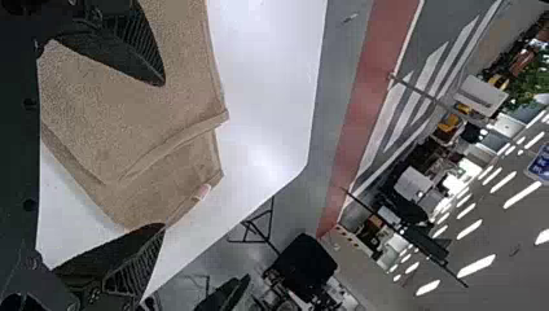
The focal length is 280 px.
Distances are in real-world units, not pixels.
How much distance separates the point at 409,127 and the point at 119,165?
620.2 centimetres

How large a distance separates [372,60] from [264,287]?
13.391ft

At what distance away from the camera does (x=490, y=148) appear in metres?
9.385

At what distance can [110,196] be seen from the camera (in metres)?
0.339

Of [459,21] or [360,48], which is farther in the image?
[459,21]

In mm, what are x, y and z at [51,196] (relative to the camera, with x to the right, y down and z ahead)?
(-246, 46, 305)

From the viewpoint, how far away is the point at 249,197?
0.623m

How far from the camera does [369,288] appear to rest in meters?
5.727

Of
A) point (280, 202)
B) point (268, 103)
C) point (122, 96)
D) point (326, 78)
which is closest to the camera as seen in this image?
point (122, 96)

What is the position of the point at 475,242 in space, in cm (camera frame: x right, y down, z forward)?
(454.5, 200.3, 627.2)

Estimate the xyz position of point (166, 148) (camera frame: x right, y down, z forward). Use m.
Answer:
(-0.139, -0.008, 0.358)

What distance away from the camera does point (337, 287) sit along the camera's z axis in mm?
5735

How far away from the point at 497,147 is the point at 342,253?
7199 mm

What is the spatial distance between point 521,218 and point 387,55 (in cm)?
475.3

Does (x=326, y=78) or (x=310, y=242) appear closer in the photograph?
(x=326, y=78)

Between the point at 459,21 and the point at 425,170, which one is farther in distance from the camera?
the point at 425,170

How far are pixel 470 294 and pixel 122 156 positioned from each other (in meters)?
6.278

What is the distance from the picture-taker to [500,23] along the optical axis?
5.712 m

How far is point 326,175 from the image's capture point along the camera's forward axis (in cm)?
384.4

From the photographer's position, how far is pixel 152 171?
366 millimetres

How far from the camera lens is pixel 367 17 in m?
2.140

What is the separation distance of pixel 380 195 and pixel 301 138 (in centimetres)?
808.4

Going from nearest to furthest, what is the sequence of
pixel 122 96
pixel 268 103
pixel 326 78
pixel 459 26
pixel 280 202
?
pixel 122 96 → pixel 268 103 → pixel 326 78 → pixel 280 202 → pixel 459 26
